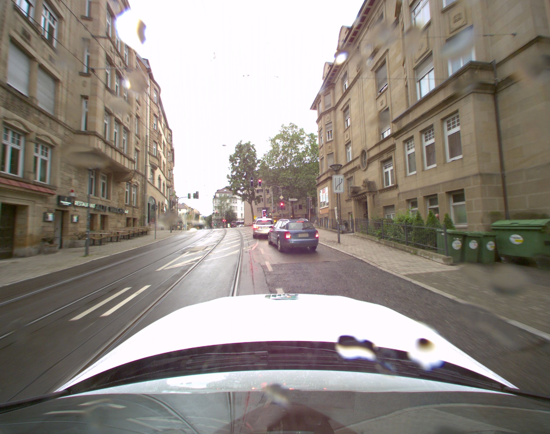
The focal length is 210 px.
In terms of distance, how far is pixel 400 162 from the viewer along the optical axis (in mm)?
11330

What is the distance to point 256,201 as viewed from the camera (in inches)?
2328

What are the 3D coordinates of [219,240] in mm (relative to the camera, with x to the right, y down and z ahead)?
(-4152, 1689, 14285)

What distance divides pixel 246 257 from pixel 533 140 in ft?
34.5

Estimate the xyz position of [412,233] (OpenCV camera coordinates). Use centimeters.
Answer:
(525, 69, 809)

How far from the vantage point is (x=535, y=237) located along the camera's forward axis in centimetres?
603

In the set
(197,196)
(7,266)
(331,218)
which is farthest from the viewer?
(197,196)

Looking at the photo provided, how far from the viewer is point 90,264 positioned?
7.76 metres

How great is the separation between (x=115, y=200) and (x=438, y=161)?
2134 centimetres

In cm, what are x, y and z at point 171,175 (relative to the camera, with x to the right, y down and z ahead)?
(-2140, -795, 4112)

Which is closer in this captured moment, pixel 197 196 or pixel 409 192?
pixel 409 192

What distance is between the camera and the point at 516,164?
721 cm

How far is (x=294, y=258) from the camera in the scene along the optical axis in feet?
25.5

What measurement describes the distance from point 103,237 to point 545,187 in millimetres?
21210

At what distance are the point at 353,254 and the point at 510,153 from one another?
21.6 feet

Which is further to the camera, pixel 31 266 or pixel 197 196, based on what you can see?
pixel 197 196

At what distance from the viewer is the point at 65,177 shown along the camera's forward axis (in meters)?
11.2

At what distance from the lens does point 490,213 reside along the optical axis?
24.3 ft

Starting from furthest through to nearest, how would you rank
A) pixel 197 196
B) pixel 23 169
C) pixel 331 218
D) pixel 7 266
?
pixel 197 196, pixel 331 218, pixel 23 169, pixel 7 266

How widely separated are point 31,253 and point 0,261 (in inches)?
59.0

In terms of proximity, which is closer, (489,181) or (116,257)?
(489,181)

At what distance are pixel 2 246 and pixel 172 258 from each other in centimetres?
696

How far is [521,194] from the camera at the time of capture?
706 centimetres
